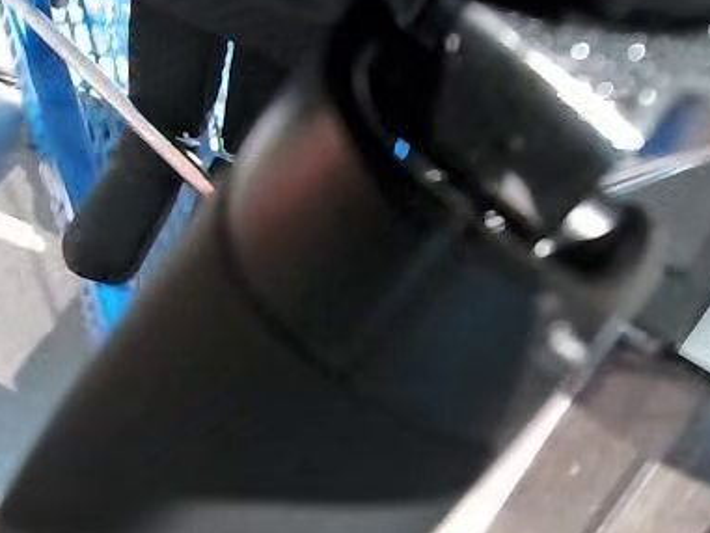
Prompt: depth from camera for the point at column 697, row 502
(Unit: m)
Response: about 0.609 m

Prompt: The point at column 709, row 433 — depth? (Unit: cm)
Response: about 57.8 cm

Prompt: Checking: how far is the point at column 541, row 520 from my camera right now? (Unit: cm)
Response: about 66.6 cm

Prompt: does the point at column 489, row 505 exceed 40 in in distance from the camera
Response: no

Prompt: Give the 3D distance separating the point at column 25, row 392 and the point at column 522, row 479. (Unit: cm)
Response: about 57.4 cm

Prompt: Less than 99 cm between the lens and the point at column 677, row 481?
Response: yes

